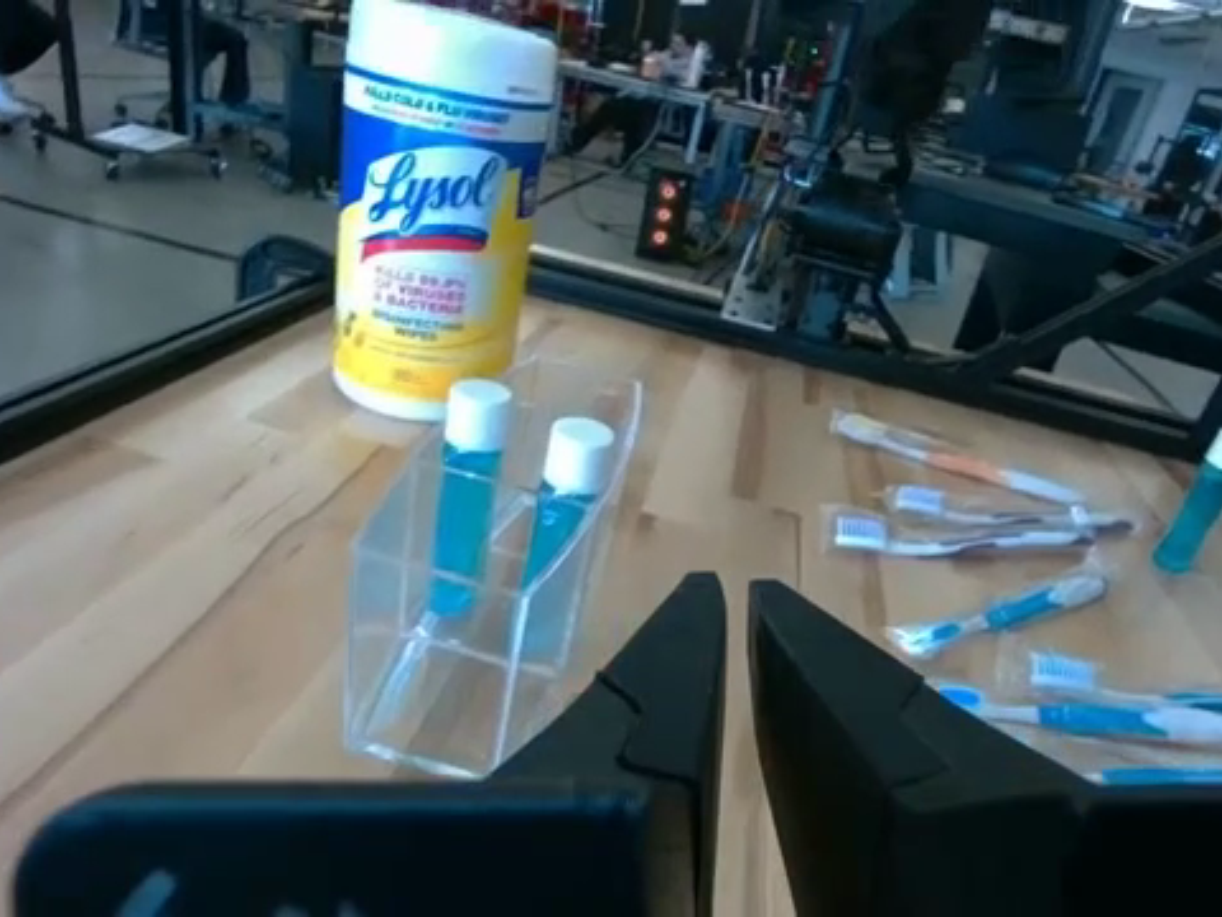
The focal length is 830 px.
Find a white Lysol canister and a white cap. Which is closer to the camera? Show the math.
White Lysol canister: at (446, 75), depth: about 40.5 cm
White cap: at (584, 441), depth: about 29.1 cm
Compare the depths: 29.1 < 40.5
Closer: white cap
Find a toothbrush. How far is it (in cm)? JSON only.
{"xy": [1149, 724], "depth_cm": 37.1}
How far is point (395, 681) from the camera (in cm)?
31.4
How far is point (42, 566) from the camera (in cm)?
32.5
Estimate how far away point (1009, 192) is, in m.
1.11
